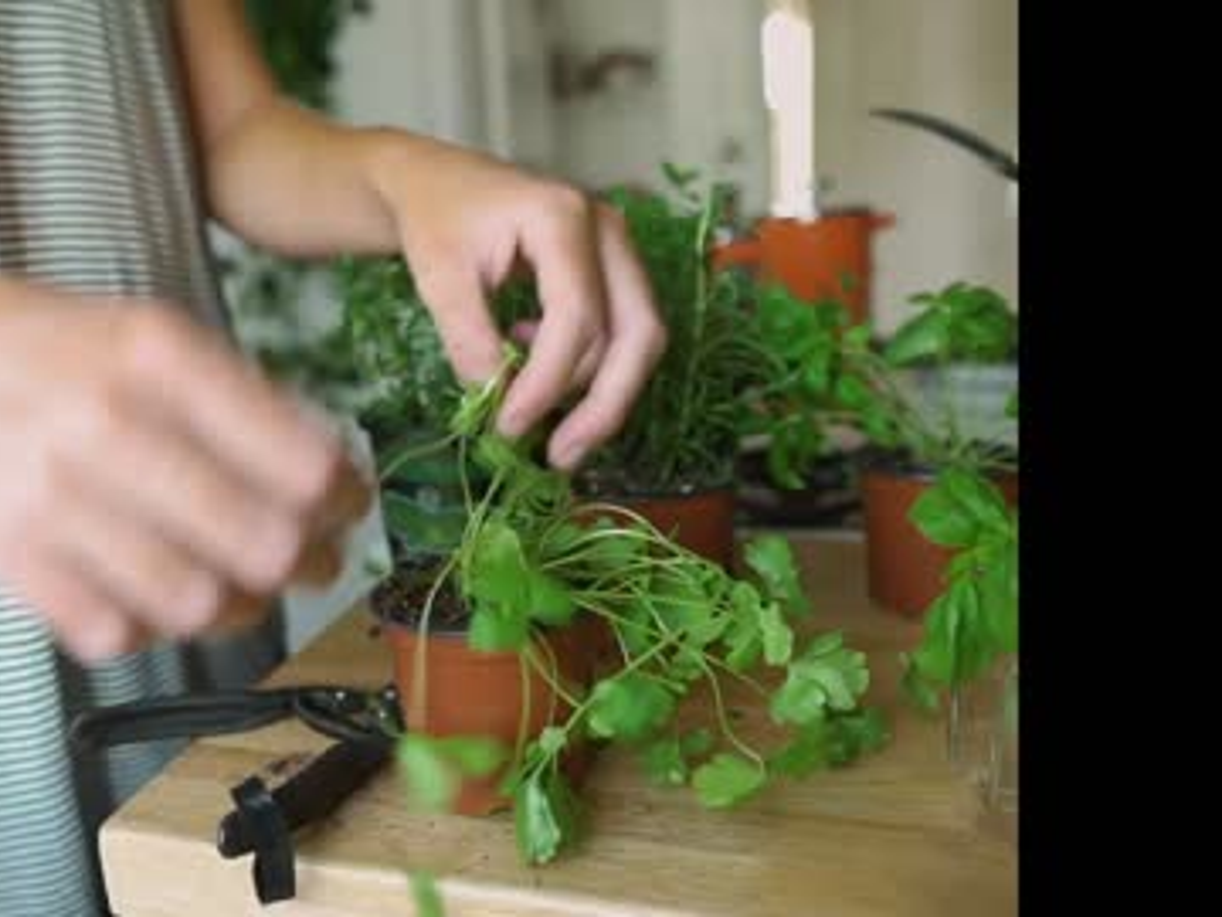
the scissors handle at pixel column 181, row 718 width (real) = 2 cm
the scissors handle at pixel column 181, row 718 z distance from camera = 97 cm
